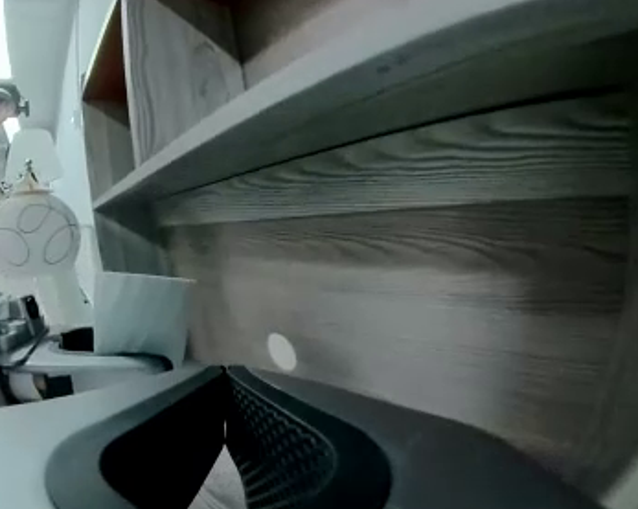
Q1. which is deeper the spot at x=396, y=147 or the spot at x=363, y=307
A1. Probably the spot at x=363, y=307.

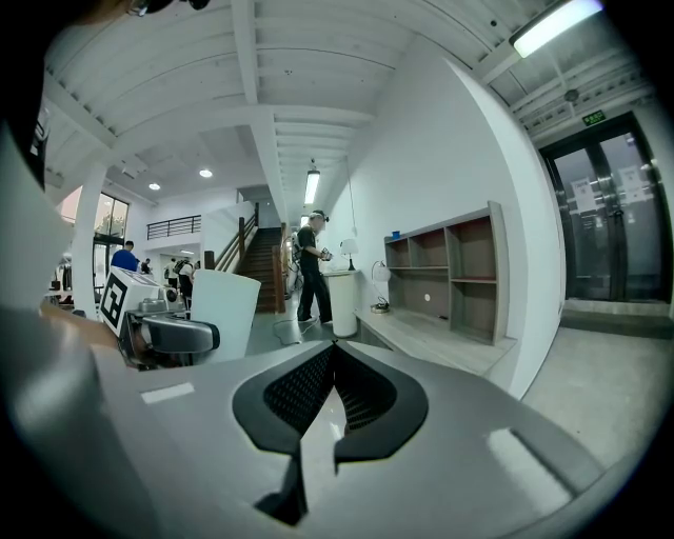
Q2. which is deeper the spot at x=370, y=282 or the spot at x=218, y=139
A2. Probably the spot at x=218, y=139.

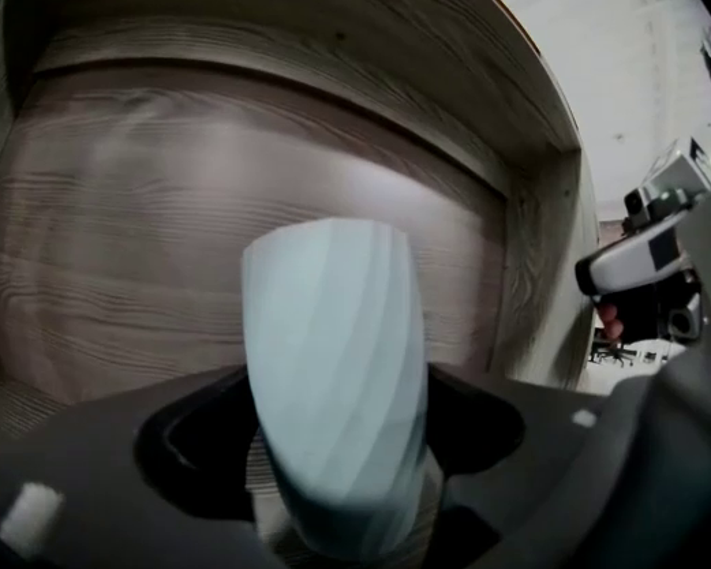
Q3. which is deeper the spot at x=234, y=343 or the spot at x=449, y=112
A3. Probably the spot at x=449, y=112.

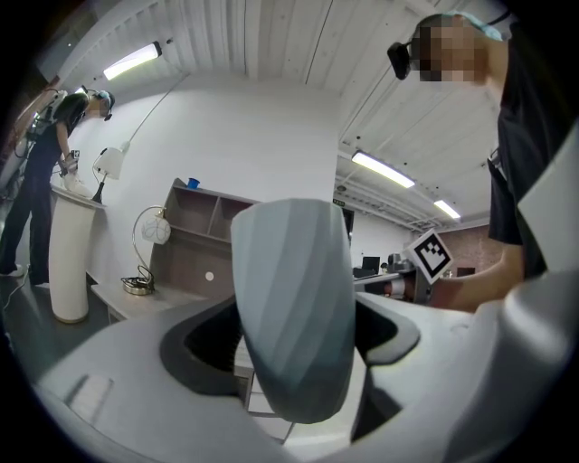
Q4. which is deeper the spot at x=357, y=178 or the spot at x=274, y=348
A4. Probably the spot at x=357, y=178.

